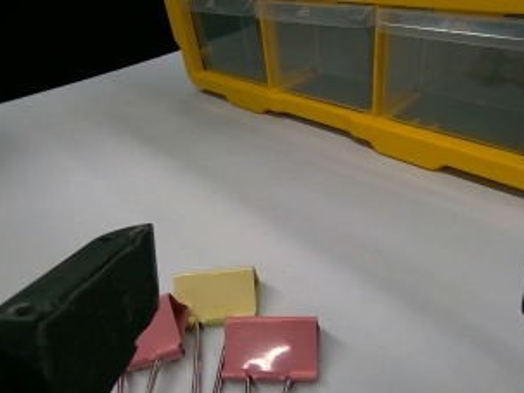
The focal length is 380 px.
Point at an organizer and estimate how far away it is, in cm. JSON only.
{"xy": [447, 78], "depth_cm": 25.1}
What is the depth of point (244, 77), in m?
0.397
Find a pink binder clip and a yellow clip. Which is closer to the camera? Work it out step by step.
Pink binder clip: pixel (270, 343), depth: about 16.5 cm
Yellow clip: pixel (217, 291), depth: about 18.9 cm
Depths: 16.5 < 18.9
Answer: pink binder clip
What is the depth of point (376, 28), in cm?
25.7
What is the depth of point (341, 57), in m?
0.300
